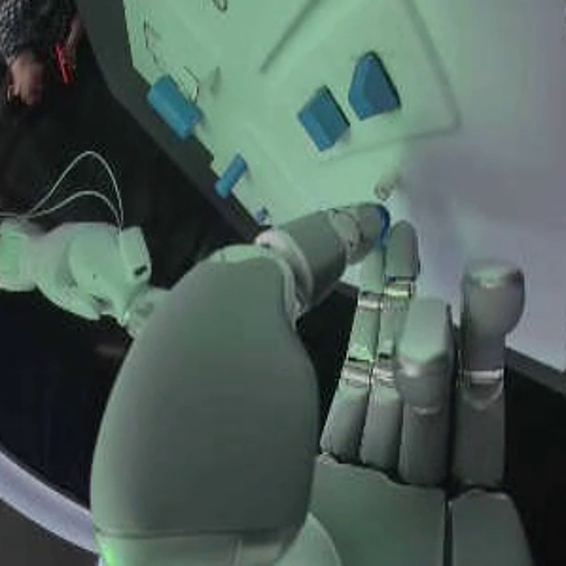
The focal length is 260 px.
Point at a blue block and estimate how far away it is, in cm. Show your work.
Position in the image: (322, 118)
Edges: (310, 100), (337, 141)
Span in pixels = sqrt((337 - 310)^2 + (141 - 100)^2) = 49 px
Actual span ≈ 2.2 cm
Distance = focal length * actual span / span in pixels = 260 * 2.2 / 49 = 11.7 cm
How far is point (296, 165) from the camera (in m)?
0.200
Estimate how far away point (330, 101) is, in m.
0.114
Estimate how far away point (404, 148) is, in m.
0.117
